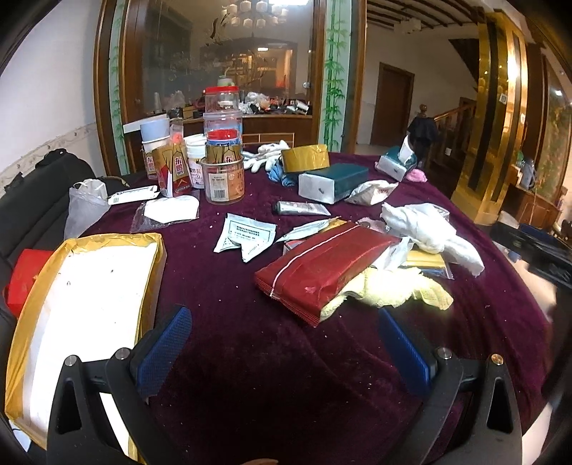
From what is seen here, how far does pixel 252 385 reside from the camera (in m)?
0.151

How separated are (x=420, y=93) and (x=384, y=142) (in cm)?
153.6

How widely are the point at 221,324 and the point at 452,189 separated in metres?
2.904

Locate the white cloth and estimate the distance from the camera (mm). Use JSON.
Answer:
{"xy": [425, 229], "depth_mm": 245}

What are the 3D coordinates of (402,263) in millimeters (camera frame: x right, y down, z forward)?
(137, 25, 229)

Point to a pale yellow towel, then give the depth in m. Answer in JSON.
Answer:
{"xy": [389, 288], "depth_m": 0.199}

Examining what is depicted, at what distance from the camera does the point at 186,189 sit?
419 millimetres

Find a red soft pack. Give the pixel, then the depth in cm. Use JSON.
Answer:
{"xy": [321, 268], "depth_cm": 19.2}

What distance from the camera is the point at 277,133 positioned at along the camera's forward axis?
1.149 metres

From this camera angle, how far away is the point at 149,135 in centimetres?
35.9

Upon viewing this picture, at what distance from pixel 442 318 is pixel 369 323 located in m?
0.101

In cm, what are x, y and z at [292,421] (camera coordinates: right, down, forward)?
(0.7, 13.7, 12.6)

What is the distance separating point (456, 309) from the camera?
0.682 ft

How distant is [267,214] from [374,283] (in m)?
0.220

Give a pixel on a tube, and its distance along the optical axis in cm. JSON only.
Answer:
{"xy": [300, 208], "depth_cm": 35.8}

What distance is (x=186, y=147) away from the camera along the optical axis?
1.286 ft

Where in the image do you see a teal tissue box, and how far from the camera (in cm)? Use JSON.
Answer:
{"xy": [332, 181], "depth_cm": 36.0}

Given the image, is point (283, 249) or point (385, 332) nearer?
point (385, 332)

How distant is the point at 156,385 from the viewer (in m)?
0.061

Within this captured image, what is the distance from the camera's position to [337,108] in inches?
46.95

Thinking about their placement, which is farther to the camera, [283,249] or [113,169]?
[113,169]

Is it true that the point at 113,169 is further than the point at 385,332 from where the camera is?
Yes

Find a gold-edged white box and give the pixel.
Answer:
[82, 304]
